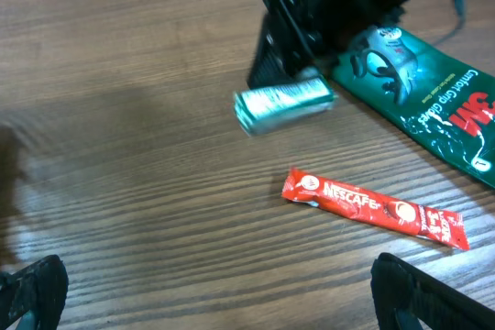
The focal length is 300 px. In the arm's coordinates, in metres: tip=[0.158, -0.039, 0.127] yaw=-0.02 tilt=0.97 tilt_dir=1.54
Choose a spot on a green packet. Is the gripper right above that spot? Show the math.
Green packet: at (441, 99)
Going straight down, the gripper lands at: (215, 305)
Offset right in the picture ≈ 0.228 m
Offset up in the picture ≈ 0.194 m
Picture right, in the arm's axes = (cos(yaw), sin(yaw)) = (cos(-0.02), sin(-0.02)) = (1.000, -0.020)
Picture up, in the arm's axes = (-sin(yaw), cos(yaw)) = (0.020, 1.000)
Move = offset right × picture right + offset up × picture up = 0.228 × (1.000, -0.020) + 0.194 × (0.020, 1.000) = (0.232, 0.189) m
Goal = tip + move = (0.158, -0.039) + (0.232, 0.189) = (0.390, 0.150) m
Length of the move = √(0.232² + 0.189²) = 0.299 m
Lined up (within 0.02 m)? 0.299 ≥ 0.02, so no
